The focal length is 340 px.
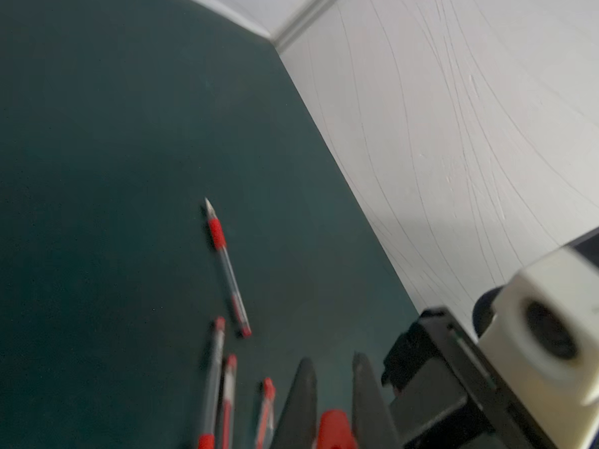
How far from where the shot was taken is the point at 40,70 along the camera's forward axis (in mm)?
291

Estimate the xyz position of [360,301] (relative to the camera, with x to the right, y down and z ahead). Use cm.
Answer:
(9.7, 10.9, 52.9)

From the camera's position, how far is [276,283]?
15.85 inches

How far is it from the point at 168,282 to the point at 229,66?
0.38 m

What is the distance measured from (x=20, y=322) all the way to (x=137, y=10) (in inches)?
14.76

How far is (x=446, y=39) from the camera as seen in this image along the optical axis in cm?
62.3

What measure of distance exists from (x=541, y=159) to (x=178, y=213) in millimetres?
619

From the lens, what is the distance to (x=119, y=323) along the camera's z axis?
0.26 m

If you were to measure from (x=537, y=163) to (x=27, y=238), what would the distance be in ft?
2.35

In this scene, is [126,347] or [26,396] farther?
[126,347]

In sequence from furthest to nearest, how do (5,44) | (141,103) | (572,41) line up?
(572,41) > (141,103) > (5,44)

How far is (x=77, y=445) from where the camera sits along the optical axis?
0.21 meters

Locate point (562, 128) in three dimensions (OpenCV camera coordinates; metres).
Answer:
(0.473, -0.162, 0.552)

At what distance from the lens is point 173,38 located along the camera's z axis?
0.46 m

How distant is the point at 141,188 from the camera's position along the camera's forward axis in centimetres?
31.9

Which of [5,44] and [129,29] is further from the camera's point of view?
[129,29]

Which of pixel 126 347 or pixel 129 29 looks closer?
pixel 126 347

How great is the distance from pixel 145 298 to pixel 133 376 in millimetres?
52

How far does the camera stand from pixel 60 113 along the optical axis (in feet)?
0.95

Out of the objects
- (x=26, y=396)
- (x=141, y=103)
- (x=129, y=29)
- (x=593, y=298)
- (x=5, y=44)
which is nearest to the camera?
(x=593, y=298)

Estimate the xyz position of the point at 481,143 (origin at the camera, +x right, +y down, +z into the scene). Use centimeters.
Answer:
(35.9, -15.0, 62.2)

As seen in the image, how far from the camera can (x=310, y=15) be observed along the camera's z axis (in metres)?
0.74

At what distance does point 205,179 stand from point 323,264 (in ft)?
0.67
